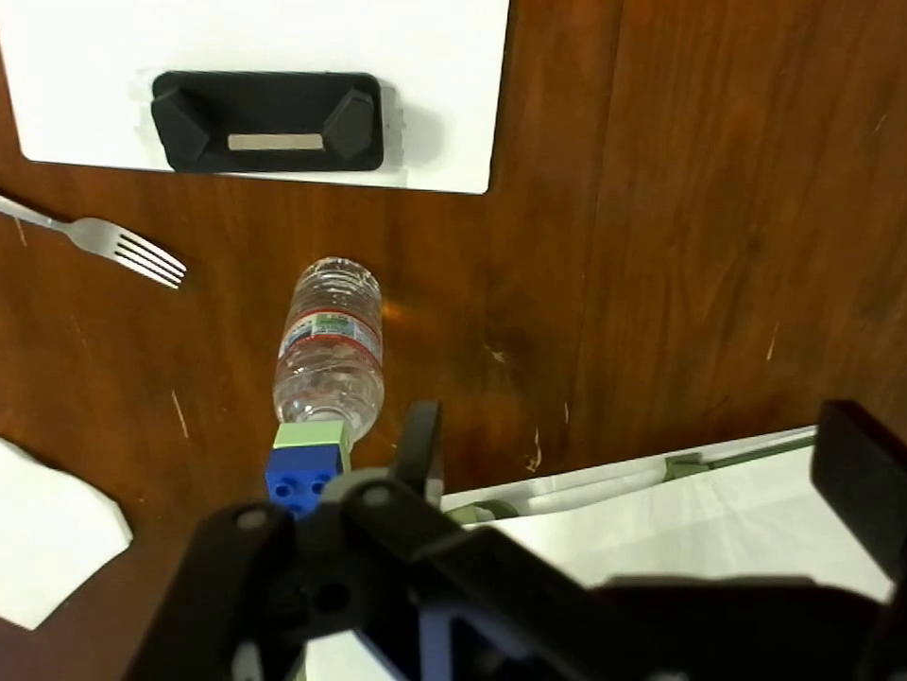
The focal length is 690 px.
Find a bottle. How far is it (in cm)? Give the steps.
Position in the image: (330, 356)
Edge pixels: (281, 342), (381, 358)
Span in the image = sqrt((381 - 281)^2 + (358 - 342)^2) = 101 px
Actual span ≈ 5.8 cm
Distance from the camera = focal length * actual span / span in the image = 690 * 5.8 / 101 = 39.6 cm
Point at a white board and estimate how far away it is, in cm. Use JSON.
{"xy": [86, 48], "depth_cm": 41.8}
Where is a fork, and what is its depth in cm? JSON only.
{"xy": [107, 239], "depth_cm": 47.7}
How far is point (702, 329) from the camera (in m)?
0.599
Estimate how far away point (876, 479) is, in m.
0.134
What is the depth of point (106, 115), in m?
0.437
